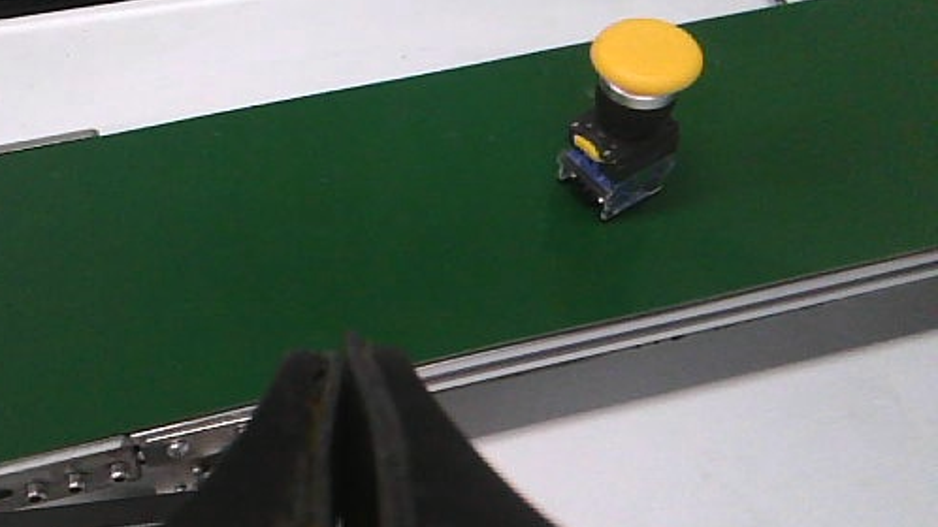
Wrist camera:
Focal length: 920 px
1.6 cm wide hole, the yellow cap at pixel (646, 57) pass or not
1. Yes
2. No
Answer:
2.
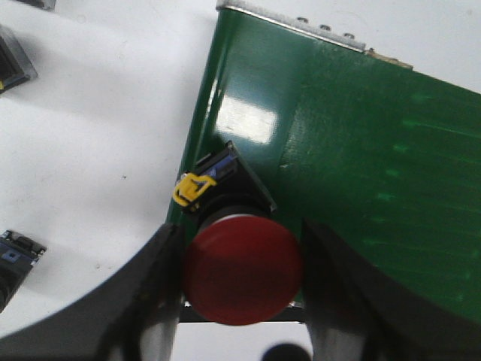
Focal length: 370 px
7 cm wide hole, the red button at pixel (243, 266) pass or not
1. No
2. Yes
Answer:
2.
